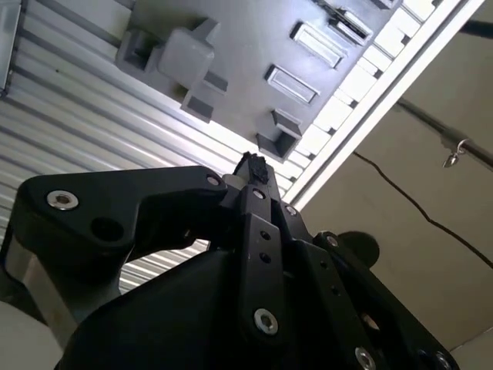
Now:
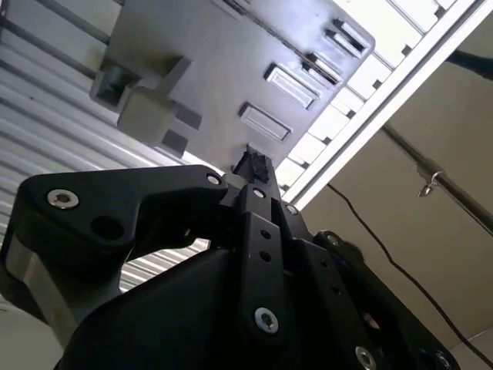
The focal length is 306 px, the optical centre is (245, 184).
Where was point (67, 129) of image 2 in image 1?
[92, 102]
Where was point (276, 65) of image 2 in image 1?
[302, 23]
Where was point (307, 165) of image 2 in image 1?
[333, 131]
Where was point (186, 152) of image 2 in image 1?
[211, 120]
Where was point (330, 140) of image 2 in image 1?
[356, 103]
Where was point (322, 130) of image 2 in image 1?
[349, 92]
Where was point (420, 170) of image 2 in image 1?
[444, 141]
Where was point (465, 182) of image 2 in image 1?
[482, 166]
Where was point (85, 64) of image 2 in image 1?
[110, 31]
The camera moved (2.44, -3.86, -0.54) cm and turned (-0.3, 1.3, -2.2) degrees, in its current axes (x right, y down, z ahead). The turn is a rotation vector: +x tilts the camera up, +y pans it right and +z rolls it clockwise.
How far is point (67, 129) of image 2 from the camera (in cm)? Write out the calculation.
Same point in image 1: (92, 102)
Lens distortion: small
Corrected for the turn = (92, 102) rotated by (0.3, -1.3, 2.2) degrees = (86, 93)
Shift in y = 93 - 129 = -36 px
Pixels from centre = 93 - 184 = -91 px
Depth = (focal length · move down - pixels from centre · move ahead) / shift = (306 · (-3.86) - (-91) · (-0.54)) / (-36) = (-1181.16 - 49.14) / (-36) = -1230.3 / (-36) = 34.2 cm
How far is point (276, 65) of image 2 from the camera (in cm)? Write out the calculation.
Same point in image 1: (302, 23)
Lens distortion: small
Corrected for the turn = (302, 23) rotated by (0.3, -1.3, 2.2) degrees = (301, 24)
Shift in y = 24 - 65 = -41 px
Pixels from centre = 24 - 184 = -160 px
Depth = (focal length · move down - pixels from centre · move ahead) / shift = (306 · (-3.86) - (-160) · (-0.54)) / (-41) = (-1181.16 - 86.4) / (-41) = -1267.56 / (-41) = 30.9 cm
